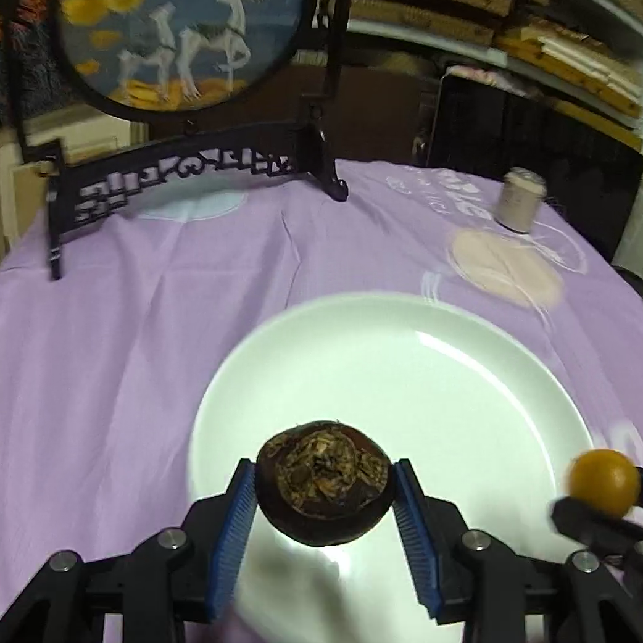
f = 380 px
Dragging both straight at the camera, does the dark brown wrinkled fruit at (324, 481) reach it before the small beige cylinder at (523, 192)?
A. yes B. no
A.
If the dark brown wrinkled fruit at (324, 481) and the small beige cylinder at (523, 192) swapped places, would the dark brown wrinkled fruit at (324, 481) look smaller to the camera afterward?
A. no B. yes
B.
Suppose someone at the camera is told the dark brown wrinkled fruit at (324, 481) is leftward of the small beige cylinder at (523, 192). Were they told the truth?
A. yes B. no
A.
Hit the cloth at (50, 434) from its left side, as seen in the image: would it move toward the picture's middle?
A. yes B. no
A.
